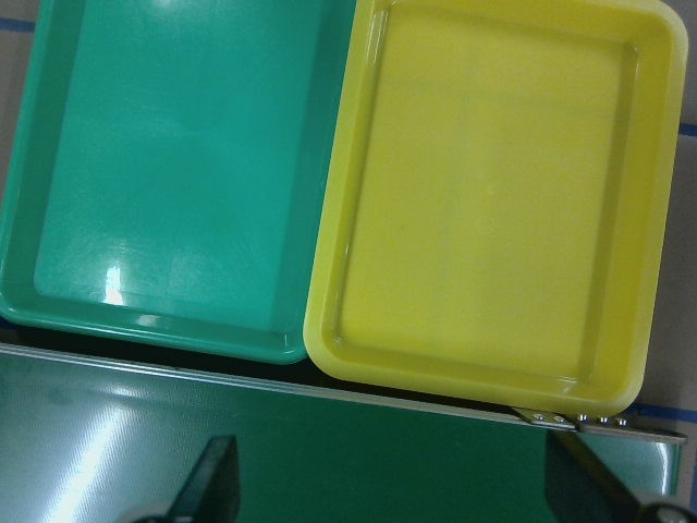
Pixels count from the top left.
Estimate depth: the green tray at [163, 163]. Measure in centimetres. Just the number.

40.4

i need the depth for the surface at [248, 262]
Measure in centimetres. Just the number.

40.4

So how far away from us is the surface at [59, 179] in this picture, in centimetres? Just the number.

40.0

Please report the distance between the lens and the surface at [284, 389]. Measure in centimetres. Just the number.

34.1

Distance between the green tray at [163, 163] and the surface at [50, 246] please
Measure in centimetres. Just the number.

11.0

